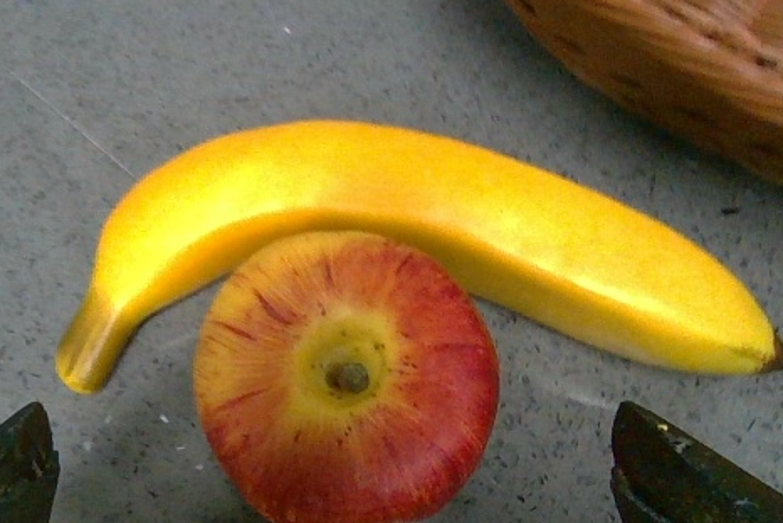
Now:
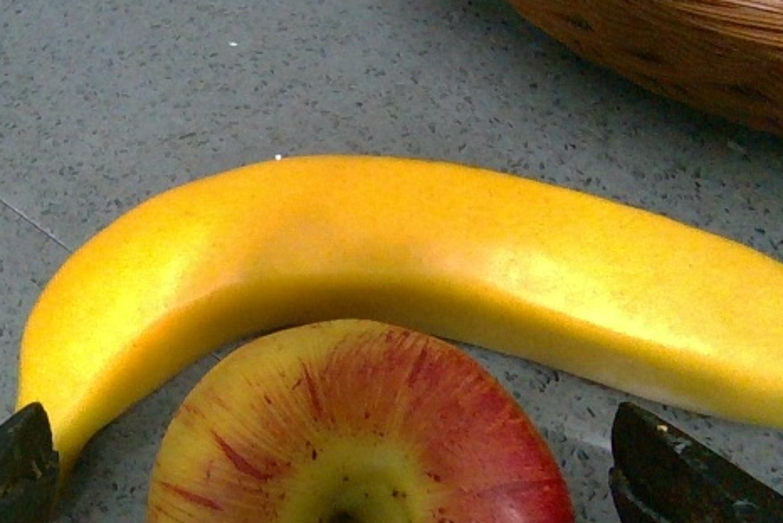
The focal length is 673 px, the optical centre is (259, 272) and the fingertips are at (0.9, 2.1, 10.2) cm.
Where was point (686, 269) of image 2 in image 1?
[620, 237]
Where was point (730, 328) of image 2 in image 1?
[646, 284]
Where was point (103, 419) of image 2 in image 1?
[156, 304]
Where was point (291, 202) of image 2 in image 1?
[324, 152]
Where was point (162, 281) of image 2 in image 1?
[217, 201]
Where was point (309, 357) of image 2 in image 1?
[328, 247]
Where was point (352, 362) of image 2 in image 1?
[357, 254]
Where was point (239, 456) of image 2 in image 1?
[271, 307]
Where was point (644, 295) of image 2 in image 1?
[582, 250]
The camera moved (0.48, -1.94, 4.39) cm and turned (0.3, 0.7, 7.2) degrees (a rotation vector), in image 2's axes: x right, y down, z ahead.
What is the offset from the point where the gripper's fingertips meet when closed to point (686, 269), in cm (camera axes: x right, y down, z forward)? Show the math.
In image 1: (620, 237)
Lens distortion: small
With the camera's turn undone = (620, 237) rotated by (-0.3, -0.7, -7.2) degrees = (602, 197)
Disparity in x = 602 - 686 = -84 px
Pixels from centre = 602 - 259 = 343 px
Depth = (focal length × move right - pixels from centre × move ahead) / disparity = (673 × 0.48 - 343 × 4.39) / (-84) = (323.04 - 1505.77) / (-84) = -1182.73 / (-84) = 14.1 cm
Right of the camera = (x - centre x) × depth / focal length = (686 - 259) × 14.1 / 673 = 8.9 cm
Down from the camera = (y - centre y) × depth / focal length = (269 - 272) × 14.1 / 673 = -0.1 cm
From the fingertips = (right, down, depth) - fingertips = (8.9, -0.1, 14.1) - (0.9, 2.1, 10.2) = (8.0, -2.2, 3.9) cm
Between the fingers? no
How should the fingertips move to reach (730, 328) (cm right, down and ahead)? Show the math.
In image 1: (646, 284)
Lens distortion: small
With the camera's turn undone = (646, 284) rotated by (-0.3, -0.7, -7.2) degrees = (634, 240)
Disparity in x = 634 - 730 = -96 px
Pixels from centre = 634 - 259 = 375 px
Depth = (focal length × move right - pixels from centre × move ahead) / disparity = (673 × 0.48 - 375 × 4.39) / (-96) = (323.04 - 1646.25) / (-96) = -1323.21 / (-96) = 13.8 cm
Right of the camera ≈ 9.8 cm
Down from the camera ≈ 1.2 cm
From the fingertips = (right, down, depth) - fingertips = (9.8, 1.2, 13.8) - (0.9, 2.1, 10.2) = (8.9, -0.9, 3.6) cm
Between the fingers? no
